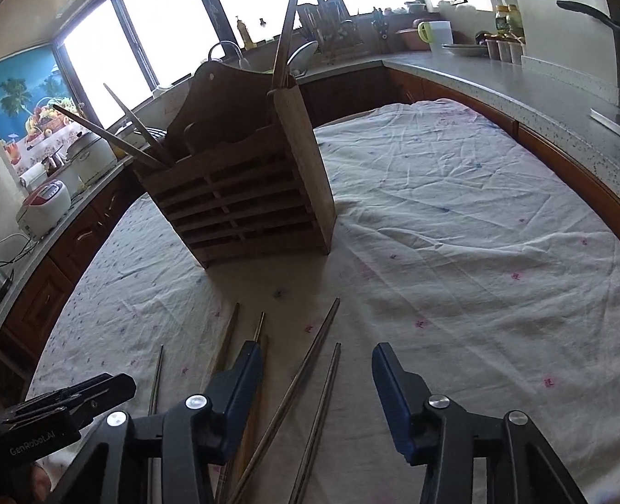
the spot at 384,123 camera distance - 16.2 inches.
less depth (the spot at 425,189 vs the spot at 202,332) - The spot at 202,332.
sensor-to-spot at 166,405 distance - 6.4 inches.
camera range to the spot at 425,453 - 2.3 inches.
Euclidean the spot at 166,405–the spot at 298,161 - 7.8 inches.
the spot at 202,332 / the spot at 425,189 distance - 9.4 inches.
